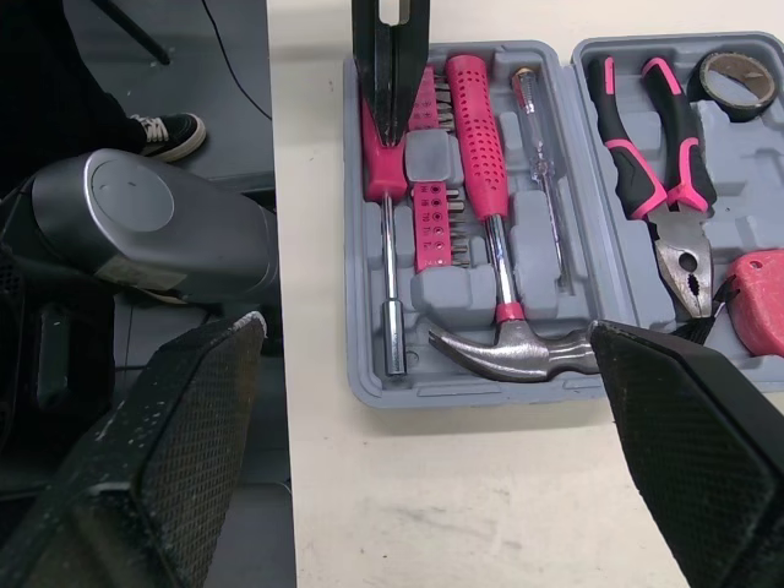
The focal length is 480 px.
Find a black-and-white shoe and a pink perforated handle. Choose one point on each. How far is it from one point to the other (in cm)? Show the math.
Black-and-white shoe: at (175, 135), depth: about 105.0 cm
Pink perforated handle: at (483, 165), depth: about 23.5 cm
Offset across the image: about 59.7 cm
Depth offset = 105.0 - 23.5 = 81.5 cm
Distance = sqrt(offset across the image^2 + depth offset^2) = sqrt(59.7^2 + 81.5^2) = 101.0 cm
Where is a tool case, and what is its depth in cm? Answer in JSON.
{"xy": [614, 284], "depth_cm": 21.4}
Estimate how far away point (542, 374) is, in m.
0.200
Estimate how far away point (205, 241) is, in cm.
35.0
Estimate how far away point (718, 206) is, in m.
0.239
